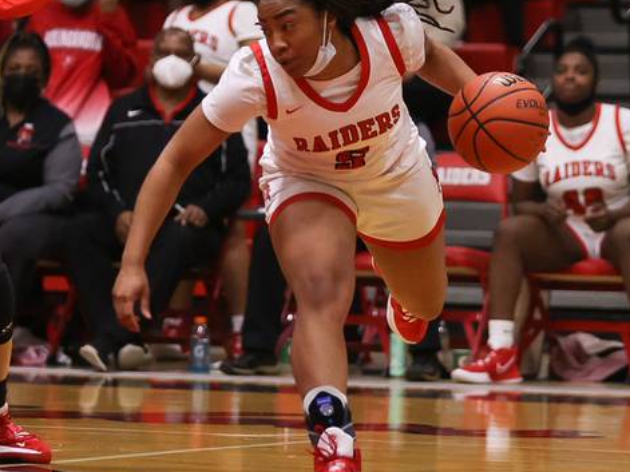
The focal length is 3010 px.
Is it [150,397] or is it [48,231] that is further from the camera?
[48,231]

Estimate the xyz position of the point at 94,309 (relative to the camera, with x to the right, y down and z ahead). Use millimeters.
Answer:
(-1032, 344, 14103)

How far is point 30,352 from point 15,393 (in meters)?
2.94

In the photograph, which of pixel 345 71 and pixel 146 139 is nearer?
pixel 345 71

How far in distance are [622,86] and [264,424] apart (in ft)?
27.9

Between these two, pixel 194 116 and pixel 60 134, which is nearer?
pixel 194 116

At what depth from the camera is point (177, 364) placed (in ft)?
49.7

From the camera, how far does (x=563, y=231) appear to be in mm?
13822

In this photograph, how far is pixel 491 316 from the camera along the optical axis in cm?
1355

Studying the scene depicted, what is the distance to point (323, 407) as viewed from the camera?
7.21 metres

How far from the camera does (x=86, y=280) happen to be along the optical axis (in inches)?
559

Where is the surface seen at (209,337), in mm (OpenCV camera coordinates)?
(-520, 500, 14825)

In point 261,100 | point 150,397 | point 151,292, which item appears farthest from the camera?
point 151,292

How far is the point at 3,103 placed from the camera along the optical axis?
575 inches

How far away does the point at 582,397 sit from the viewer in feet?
40.1

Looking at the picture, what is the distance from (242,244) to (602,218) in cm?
185

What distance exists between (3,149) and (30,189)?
234 millimetres

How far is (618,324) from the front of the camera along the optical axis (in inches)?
540

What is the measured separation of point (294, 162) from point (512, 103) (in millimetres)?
595

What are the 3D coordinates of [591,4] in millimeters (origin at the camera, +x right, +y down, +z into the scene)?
(1755, -1467, 19052)

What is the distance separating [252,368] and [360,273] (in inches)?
28.4

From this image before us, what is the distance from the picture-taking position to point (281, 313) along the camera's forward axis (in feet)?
47.5

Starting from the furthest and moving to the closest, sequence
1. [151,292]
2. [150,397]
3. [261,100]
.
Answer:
[151,292] → [150,397] → [261,100]
